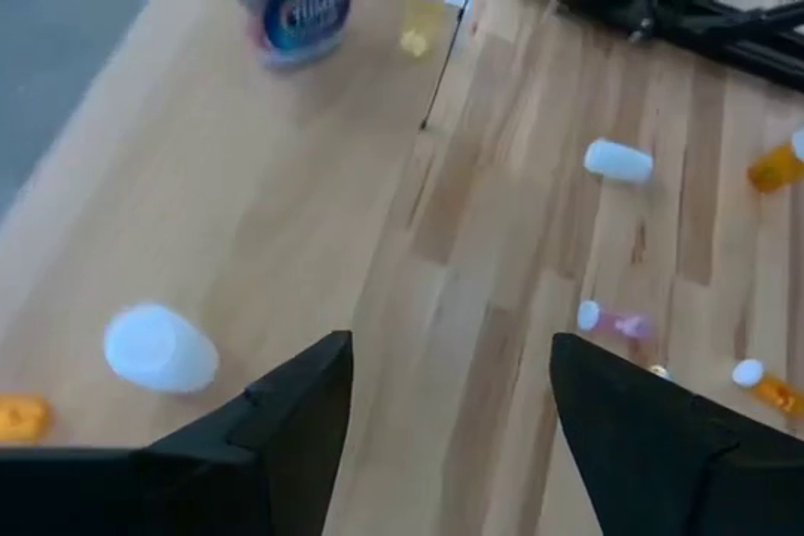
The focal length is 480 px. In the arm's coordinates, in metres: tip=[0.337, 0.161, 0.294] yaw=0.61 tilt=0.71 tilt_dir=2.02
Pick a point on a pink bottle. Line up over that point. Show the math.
Pink bottle: at (627, 325)
Where the gripper would land: (377, 424)
Offset right in the picture ≈ 0.230 m
Offset up in the picture ≈ 0.090 m
Picture right, in the arm's axes = (cos(yaw), sin(yaw)) = (cos(0.61), sin(0.61)) = (0.820, 0.573)
Picture up, in the arm's axes = (-sin(yaw), cos(yaw)) = (-0.573, 0.820)
Move = offset right * picture right + offset up * picture up = 0.230 * (0.820, 0.573) + 0.090 * (-0.573, 0.820) = (0.137, 0.206) m
New position = tip + move = (0.337, 0.161) + (0.137, 0.206) = (0.474, 0.367) m
Length of the move = sqrt(0.137^2 + 0.206^2) = 0.247 m
Already lined up (within 0.02 m)? 0.247 >= 0.02, so no
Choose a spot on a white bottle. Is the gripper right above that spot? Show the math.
White bottle: at (161, 350)
Where the gripper would land: (377, 424)
Offset right in the picture ≈ -0.101 m
Offset up in the picture ≈ 0.018 m
Picture right, in the arm's axes = (cos(yaw), sin(yaw)) = (cos(0.61), sin(0.61)) = (0.820, 0.573)
Picture up, in the arm's axes = (-sin(yaw), cos(yaw)) = (-0.573, 0.820)
Move = offset right * picture right + offset up * picture up = -0.101 * (0.820, 0.573) + 0.018 * (-0.573, 0.820) = (-0.093, -0.043) m
New position = tip + move = (0.337, 0.161) + (-0.093, -0.043) = (0.244, 0.118) m
Length of the move = sqrt((-0.093)^2 + (-0.043)^2) = 0.102 m
Lined up (within 0.02 m)? 0.102 >= 0.02, so no
